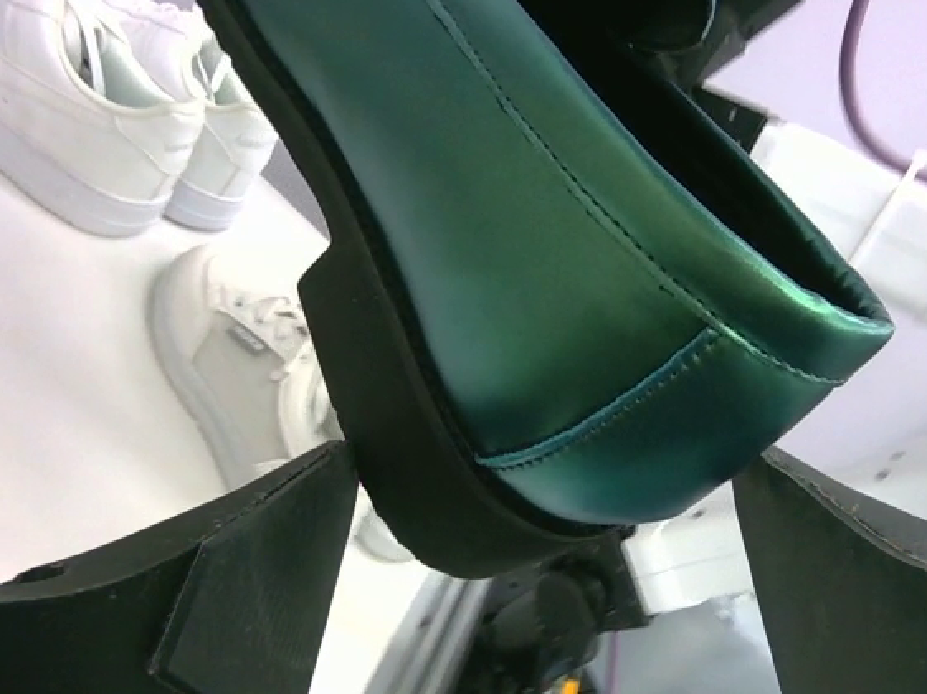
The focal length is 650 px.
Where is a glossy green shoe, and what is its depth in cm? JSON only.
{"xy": [570, 308], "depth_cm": 10.8}
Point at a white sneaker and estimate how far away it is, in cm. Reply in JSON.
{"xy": [96, 142], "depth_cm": 40.3}
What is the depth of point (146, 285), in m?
0.448
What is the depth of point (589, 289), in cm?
10.5
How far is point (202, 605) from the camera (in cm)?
8.4
